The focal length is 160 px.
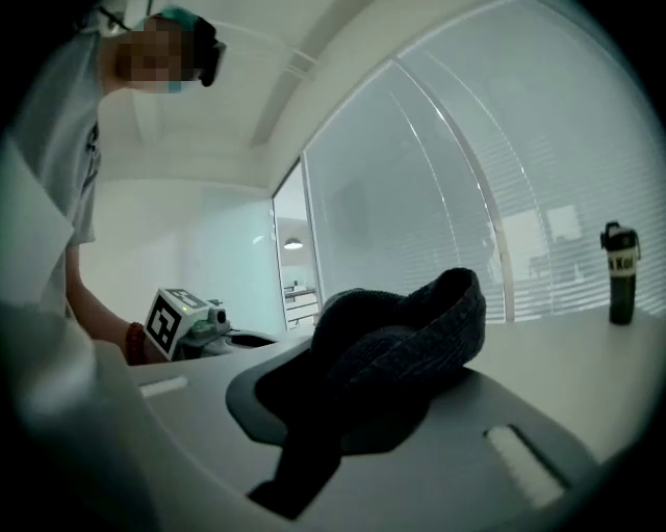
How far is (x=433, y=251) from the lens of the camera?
0.575 m

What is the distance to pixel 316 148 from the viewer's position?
1.108 m

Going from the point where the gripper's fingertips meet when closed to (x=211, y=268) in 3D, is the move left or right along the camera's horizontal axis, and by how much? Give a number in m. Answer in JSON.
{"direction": "left", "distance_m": 1.294}

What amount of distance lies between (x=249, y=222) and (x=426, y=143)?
186.6cm

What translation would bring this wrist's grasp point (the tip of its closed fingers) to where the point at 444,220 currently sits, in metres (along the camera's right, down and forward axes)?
(0.439, -0.216, 0.422)

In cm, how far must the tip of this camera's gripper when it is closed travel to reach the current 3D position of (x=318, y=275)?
109.1

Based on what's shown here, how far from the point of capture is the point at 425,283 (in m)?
0.606

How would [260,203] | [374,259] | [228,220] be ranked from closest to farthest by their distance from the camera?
1. [374,259]
2. [228,220]
3. [260,203]

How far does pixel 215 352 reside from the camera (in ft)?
0.408

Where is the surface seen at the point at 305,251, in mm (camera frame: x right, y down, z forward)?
(-555, -205, 3025)

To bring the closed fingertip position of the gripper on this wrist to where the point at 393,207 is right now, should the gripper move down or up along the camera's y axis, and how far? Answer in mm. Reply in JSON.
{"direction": "up", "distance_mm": 314}

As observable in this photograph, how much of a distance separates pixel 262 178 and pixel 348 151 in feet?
5.135

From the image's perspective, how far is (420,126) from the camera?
52.2cm

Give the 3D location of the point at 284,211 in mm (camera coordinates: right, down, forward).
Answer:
(-678, -703, 2054)

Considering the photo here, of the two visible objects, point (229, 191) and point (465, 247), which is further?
point (229, 191)

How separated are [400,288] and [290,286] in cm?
234.3

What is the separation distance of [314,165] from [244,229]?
112.8cm

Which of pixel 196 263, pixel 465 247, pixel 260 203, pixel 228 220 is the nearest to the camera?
pixel 465 247

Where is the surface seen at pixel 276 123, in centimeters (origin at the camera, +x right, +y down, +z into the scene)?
(-78.7, -190.9, 165.9)

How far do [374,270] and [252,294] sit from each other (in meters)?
1.447

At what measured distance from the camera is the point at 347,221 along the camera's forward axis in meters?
0.931

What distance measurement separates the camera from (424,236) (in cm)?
59.9

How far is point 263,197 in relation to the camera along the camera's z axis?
188.4 cm

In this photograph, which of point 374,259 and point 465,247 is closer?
point 465,247

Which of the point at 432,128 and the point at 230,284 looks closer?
the point at 432,128

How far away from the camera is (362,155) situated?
2.590 feet

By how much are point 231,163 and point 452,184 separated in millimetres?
2399
